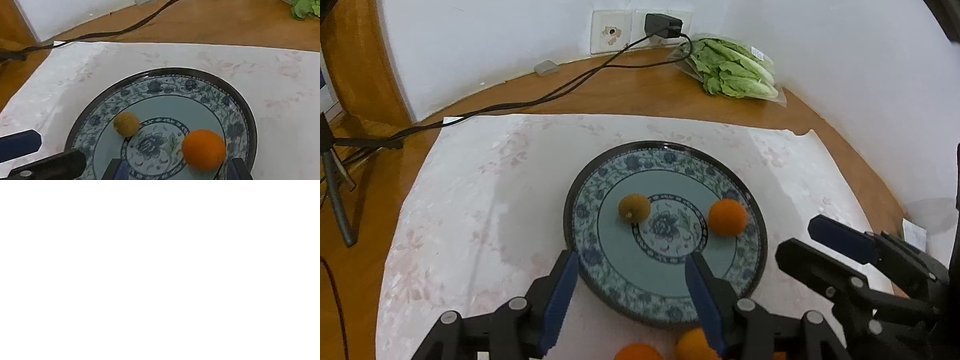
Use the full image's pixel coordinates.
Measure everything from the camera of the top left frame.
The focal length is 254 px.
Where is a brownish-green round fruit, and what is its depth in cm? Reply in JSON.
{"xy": [125, 123], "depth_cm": 22.7}
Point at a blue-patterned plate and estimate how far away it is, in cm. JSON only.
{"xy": [243, 119], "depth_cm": 21.2}
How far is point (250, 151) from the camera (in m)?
0.187
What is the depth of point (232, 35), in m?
0.333
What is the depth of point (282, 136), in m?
0.209
